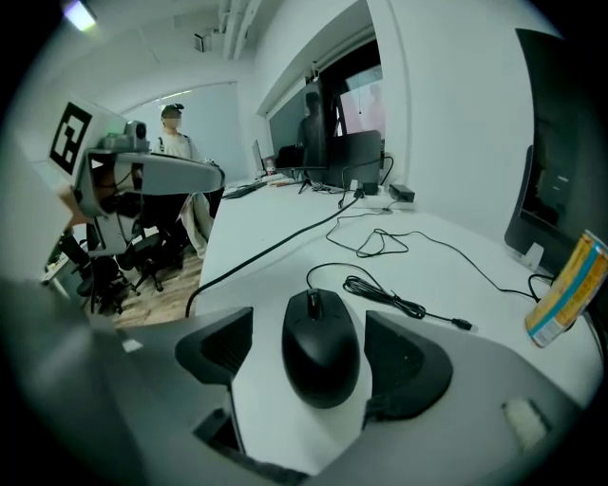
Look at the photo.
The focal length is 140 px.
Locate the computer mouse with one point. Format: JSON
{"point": [321, 344]}

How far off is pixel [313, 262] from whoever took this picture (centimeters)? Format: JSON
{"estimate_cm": 22.5}

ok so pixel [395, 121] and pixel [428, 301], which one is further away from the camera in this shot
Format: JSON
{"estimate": "pixel [395, 121]"}

